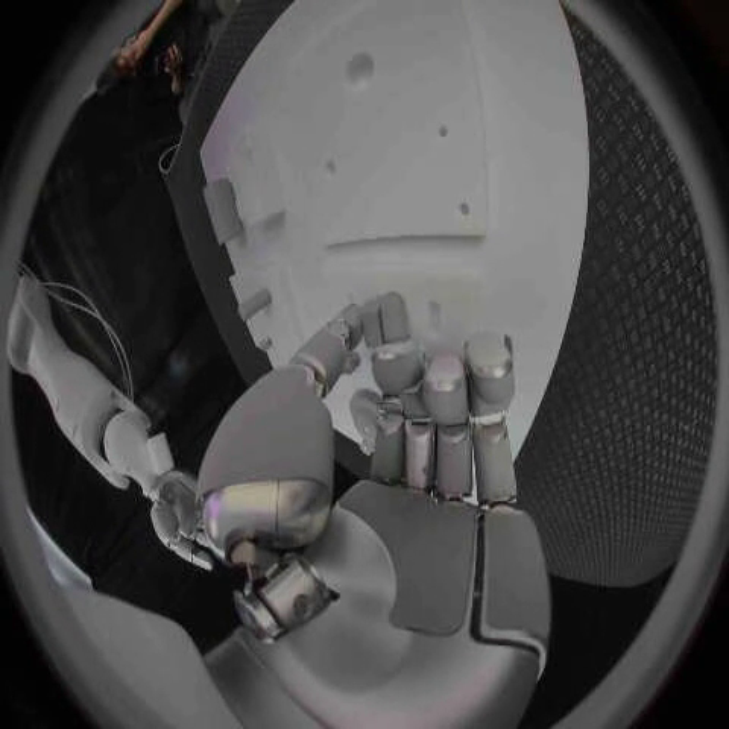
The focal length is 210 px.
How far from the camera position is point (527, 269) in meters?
0.081

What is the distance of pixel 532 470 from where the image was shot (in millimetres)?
141

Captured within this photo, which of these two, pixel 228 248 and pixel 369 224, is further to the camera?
pixel 228 248

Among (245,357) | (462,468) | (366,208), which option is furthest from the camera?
(245,357)

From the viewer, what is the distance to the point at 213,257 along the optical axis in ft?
0.984

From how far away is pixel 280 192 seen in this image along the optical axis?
0.138m

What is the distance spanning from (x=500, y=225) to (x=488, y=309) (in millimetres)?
38

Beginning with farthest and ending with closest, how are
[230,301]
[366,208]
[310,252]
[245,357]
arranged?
[245,357] > [230,301] > [310,252] > [366,208]

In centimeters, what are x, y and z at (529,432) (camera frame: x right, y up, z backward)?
(12.5, -4.1, -12.8)

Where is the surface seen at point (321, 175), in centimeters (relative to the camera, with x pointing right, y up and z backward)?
(-3.0, 9.9, -11.0)

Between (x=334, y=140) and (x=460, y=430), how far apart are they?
0.475ft

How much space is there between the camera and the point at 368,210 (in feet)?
0.351

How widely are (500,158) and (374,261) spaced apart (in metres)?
0.090

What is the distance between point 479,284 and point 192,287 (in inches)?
47.24

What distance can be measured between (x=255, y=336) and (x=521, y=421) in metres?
0.339

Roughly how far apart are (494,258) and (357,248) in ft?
0.284

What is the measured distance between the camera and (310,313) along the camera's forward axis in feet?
0.653

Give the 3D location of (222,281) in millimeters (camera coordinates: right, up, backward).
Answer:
(-276, 128, -324)

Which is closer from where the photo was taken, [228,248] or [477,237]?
[477,237]

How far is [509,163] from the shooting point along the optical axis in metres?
0.062

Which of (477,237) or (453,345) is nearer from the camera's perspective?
(477,237)

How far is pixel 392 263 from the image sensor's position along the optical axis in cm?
12.4

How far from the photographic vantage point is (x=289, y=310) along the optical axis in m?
0.206
